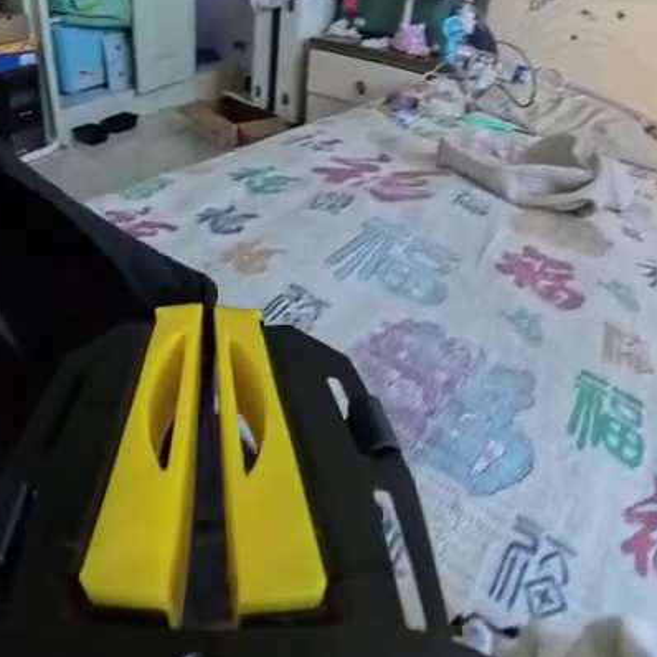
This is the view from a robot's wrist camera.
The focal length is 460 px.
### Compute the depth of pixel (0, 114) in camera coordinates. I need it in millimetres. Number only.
1928

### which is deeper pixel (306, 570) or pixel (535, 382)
pixel (535, 382)

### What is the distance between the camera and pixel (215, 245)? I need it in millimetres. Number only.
678

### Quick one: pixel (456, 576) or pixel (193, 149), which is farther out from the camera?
pixel (193, 149)

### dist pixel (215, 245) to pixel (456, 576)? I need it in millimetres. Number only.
539

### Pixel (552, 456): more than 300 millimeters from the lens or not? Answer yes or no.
yes

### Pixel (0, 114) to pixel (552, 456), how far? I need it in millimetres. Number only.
2783

